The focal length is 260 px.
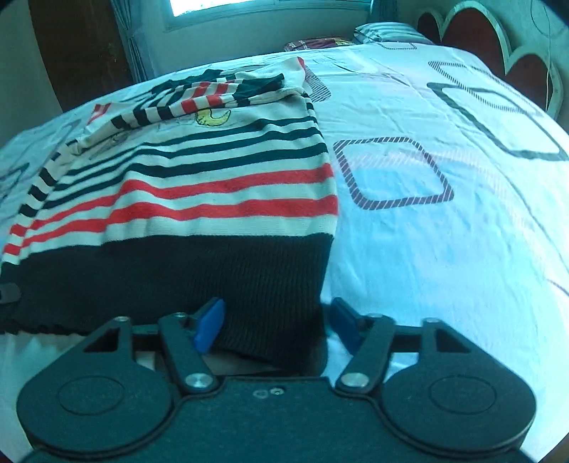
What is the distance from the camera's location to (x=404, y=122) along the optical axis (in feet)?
0.915

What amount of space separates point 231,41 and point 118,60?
947 mm

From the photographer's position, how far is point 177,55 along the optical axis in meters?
1.561

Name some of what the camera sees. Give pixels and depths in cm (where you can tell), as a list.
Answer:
- scalloped headboard [498,53]
- bed sheet [444,249]: 16.8 cm
- dark door [78,49]
- window [263,7]
- sweater [221,185]: 23.0 cm

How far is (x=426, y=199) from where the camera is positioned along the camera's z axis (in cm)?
19.7

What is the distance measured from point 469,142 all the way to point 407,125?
8.5 cm

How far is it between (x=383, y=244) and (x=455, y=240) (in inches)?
2.42

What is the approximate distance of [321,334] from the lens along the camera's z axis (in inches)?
5.74

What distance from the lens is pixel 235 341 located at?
0.478 ft

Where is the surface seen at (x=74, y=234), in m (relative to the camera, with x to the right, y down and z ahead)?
(-0.211, -0.007, 0.207)

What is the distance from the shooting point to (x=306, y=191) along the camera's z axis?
21.0 centimetres

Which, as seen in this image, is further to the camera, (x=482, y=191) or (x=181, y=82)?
(x=181, y=82)

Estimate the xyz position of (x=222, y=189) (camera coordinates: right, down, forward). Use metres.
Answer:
(-0.052, -0.046, 0.226)

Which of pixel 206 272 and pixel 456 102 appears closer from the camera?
pixel 206 272

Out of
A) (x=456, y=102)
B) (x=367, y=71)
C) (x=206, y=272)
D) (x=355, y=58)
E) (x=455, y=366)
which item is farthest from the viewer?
(x=355, y=58)

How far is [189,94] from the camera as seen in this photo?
367mm

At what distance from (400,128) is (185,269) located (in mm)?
275

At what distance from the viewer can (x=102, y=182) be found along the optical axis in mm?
259
